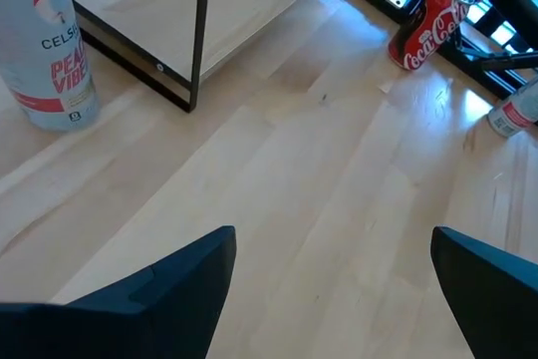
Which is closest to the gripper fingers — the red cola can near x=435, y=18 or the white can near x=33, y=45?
The white can.
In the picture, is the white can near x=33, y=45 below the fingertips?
No.
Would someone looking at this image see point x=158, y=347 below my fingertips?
Yes.
